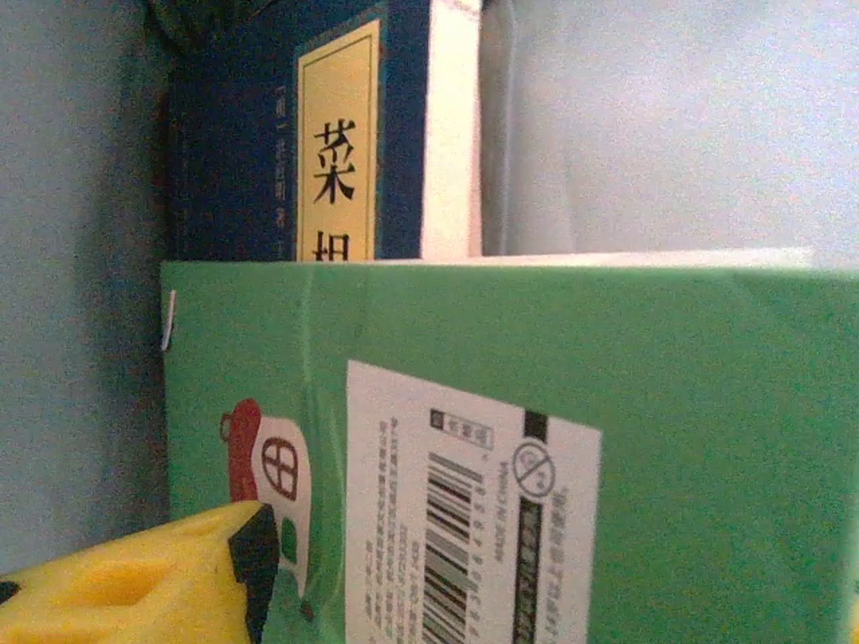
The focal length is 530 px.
Question: When pixel columns are numbered from the right, which object has the smaller column index, the green notebook at x=497, y=455 or the book at x=326, y=146?
[1] the green notebook
[2] the book
Answer: 1

Question: Asked to hand over the left-hand one of the two as seen in the picture, which would you give, the green notebook at x=497, y=455 or the book at x=326, y=146?
[1] the book
[2] the green notebook
Answer: 1

Question: If you read the image row by row starting at the top edge, which of the green notebook at x=497, y=455 or the book at x=326, y=146 comes up first?
[1] the green notebook
[2] the book
Answer: 2

Question: If a flash went off at the camera, which object would its light reach first, the book at x=326, y=146 or the green notebook at x=497, y=455?
[1] the book
[2] the green notebook
Answer: 2

